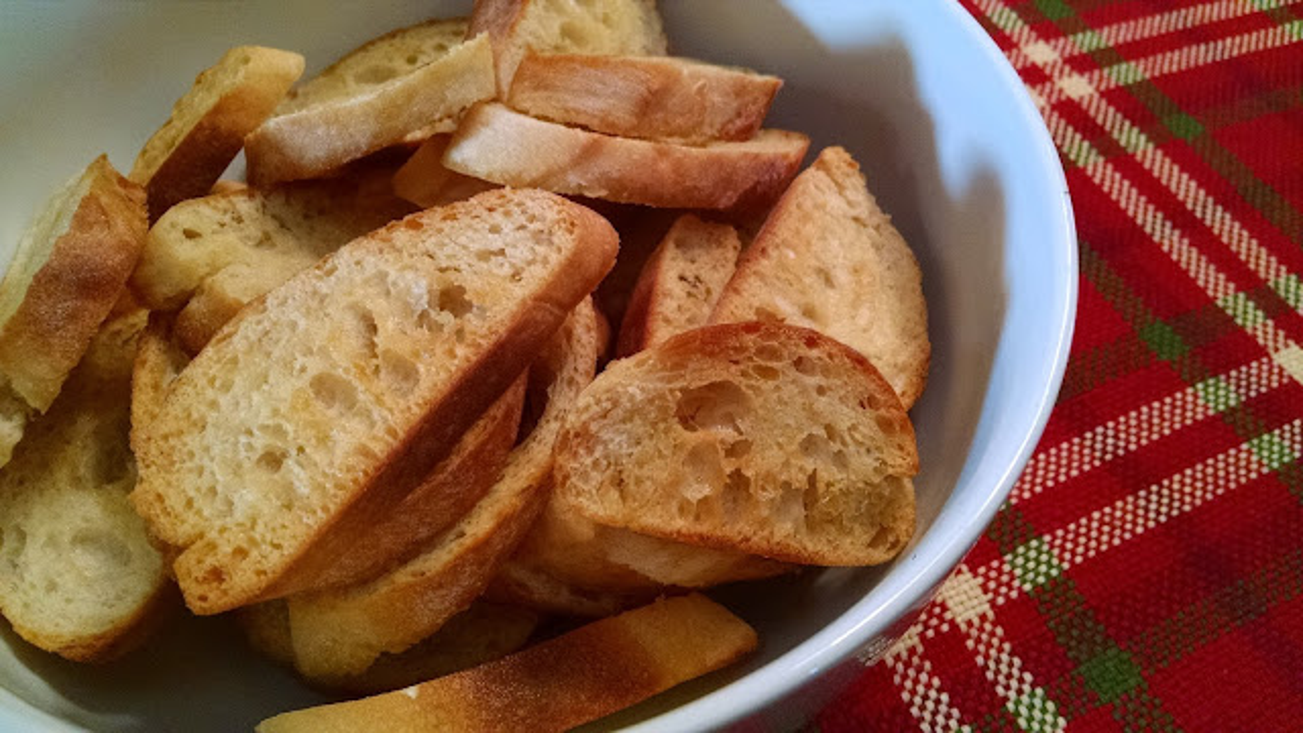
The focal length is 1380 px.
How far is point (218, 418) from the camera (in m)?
0.214
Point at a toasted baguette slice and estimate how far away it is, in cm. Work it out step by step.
Position in the image: (353, 387)
Edge pixels: (170, 542), (573, 204)
Size in pixels = sqrt((573 - 170)^2 + (542 - 204)^2) = 526 px
Real size: about 8.0 cm
Depth = focal length * real size / size in pixels = 1380 * 8.0 / 526 = 21.0 cm
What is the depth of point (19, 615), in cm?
20.8
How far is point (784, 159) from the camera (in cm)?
24.5
